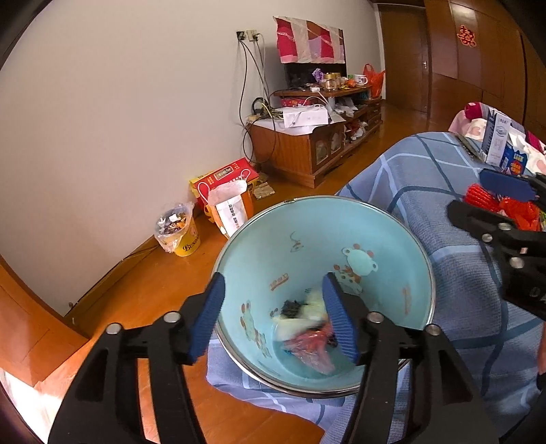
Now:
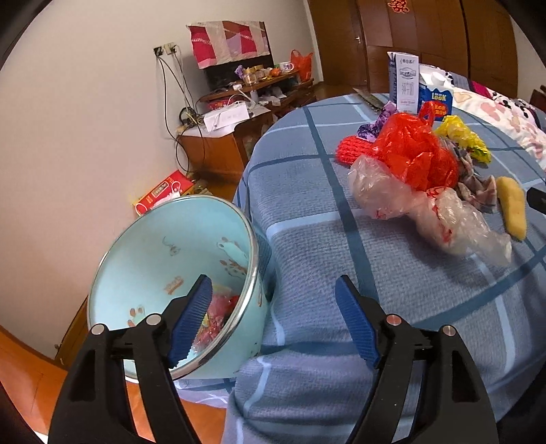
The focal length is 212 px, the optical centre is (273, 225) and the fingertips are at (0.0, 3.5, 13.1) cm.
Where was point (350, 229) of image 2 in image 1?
[488, 260]
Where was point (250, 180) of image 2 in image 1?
[403, 200]
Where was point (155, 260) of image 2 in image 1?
[275, 254]
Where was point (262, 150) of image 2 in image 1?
[400, 172]
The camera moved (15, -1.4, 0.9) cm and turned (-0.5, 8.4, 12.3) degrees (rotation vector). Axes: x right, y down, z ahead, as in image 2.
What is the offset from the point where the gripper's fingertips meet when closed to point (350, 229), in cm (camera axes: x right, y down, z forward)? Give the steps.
Match in image 1: (488, 260)
Lens distortion: too large to triangulate
Depth ~ 15.5 cm
Right of the camera ~ 5.9 cm
Down from the camera ~ 0.3 cm
From the fingertips = (right, down, depth) - fingertips = (5.9, 0.3, 15.5) - (0.0, 3.5, 13.1) = (5.9, -3.2, 2.4) cm
If I closed now, would that point be between the fingertips? no
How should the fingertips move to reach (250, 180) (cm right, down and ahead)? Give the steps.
Match in image 1: (403, 200)
Lens distortion: too large to triangulate
Depth ~ 24.3 cm
Right of the camera ~ -2.7 cm
Down from the camera ~ -5.3 cm
From the fingertips = (right, down, depth) - fingertips = (-2.7, -5.3, 24.3) - (0.0, 3.5, 13.1) = (-2.7, -8.8, 11.2) cm
If I closed now, would that point be between the fingertips? no
